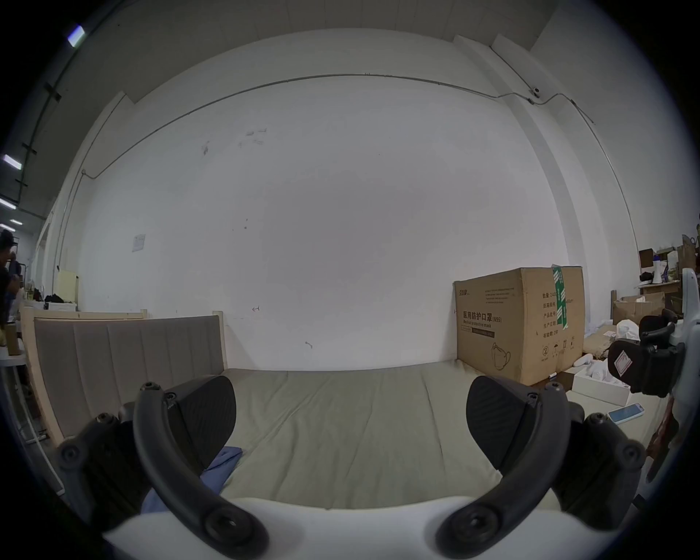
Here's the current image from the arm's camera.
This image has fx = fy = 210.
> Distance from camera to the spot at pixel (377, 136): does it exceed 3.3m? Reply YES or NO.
NO.
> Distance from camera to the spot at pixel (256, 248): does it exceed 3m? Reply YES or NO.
NO.
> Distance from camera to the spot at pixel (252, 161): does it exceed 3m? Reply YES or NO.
NO.
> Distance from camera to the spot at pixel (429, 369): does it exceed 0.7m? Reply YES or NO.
YES.
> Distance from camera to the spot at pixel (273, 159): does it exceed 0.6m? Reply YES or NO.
YES.
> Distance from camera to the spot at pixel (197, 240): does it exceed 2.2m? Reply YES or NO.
NO.
